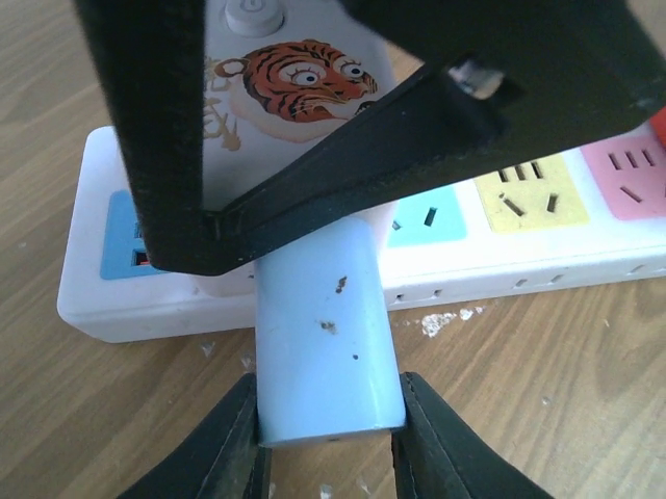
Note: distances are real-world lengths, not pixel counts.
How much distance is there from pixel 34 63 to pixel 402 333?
23.3 centimetres

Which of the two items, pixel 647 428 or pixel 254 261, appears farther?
pixel 647 428

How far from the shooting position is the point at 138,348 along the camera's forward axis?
14.7 cm

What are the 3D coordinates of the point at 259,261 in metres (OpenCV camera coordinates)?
(-0.016, 0.002, 0.091)

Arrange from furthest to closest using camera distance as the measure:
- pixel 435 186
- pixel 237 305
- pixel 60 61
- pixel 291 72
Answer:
pixel 60 61
pixel 237 305
pixel 291 72
pixel 435 186

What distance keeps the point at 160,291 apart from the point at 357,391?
3.03 inches

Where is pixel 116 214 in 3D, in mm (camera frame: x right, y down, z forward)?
(-72, -13, 136)

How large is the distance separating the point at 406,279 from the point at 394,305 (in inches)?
0.80

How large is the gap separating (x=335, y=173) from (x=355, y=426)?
0.045m

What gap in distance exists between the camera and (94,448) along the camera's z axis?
0.437 feet

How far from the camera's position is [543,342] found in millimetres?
147

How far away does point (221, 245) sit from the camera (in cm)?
7.4

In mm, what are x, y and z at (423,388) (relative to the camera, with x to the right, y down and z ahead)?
(18, 27, 80)

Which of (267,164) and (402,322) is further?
(402,322)

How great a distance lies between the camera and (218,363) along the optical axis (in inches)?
5.71

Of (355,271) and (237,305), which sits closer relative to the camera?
(355,271)

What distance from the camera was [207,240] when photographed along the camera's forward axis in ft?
0.234

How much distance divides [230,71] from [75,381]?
0.124 metres

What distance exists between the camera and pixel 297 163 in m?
0.069

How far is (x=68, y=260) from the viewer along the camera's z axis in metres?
0.129

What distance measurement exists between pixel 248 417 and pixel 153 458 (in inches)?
3.24

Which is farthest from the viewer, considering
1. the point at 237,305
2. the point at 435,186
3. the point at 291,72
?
the point at 237,305

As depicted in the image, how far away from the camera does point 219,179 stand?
0.073m
